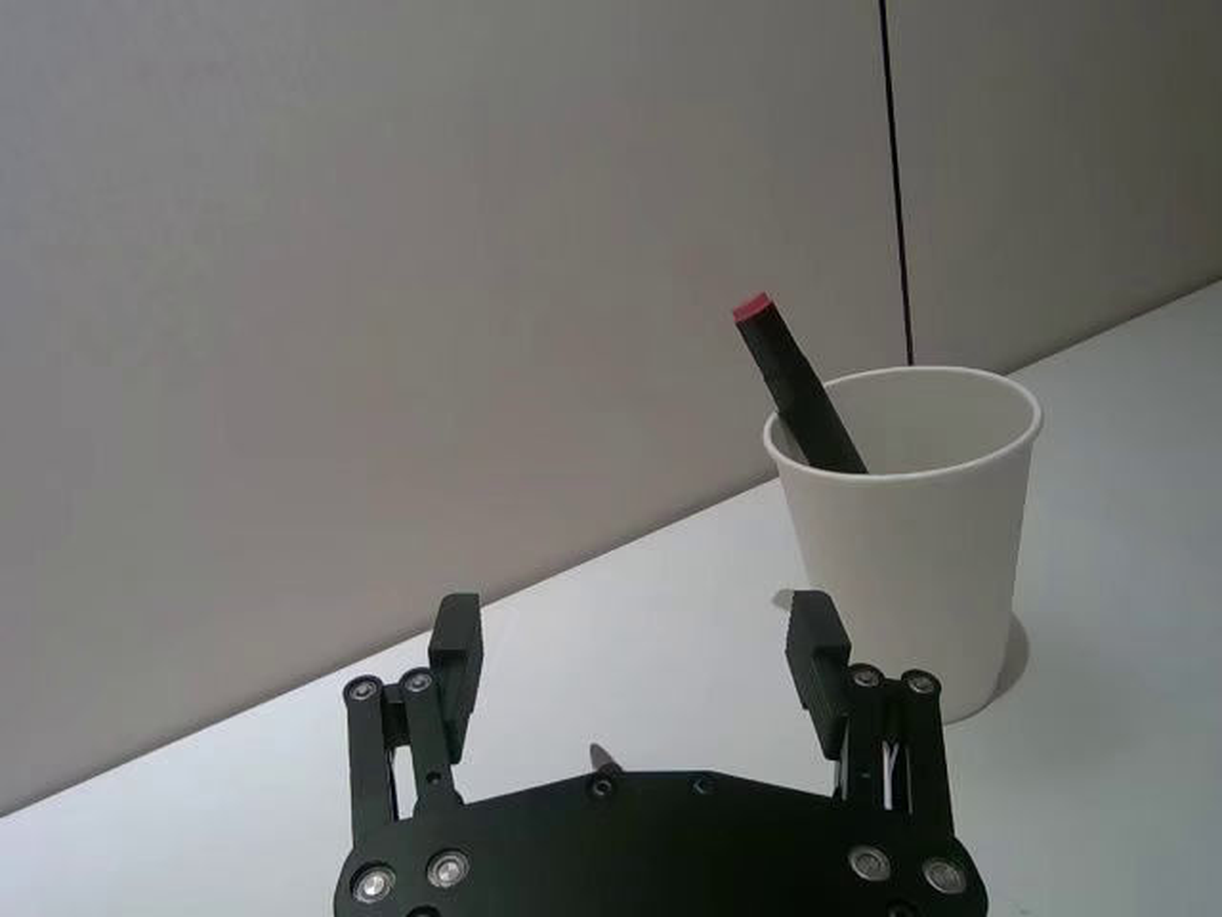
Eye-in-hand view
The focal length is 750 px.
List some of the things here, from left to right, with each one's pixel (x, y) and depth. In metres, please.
black marker: [802, 402], 0.270 m
white paper cup: [917, 554], 0.234 m

